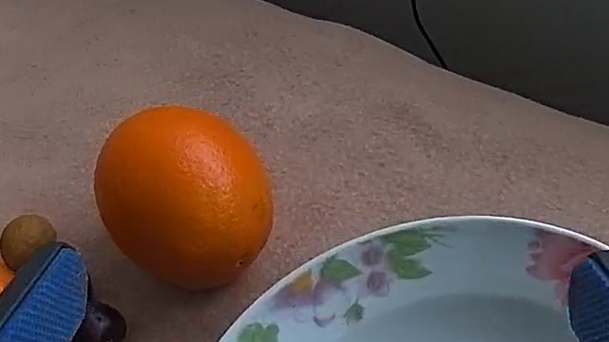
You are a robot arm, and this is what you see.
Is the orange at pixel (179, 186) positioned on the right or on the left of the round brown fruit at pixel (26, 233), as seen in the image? Right.
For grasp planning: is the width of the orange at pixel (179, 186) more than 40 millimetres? Yes.
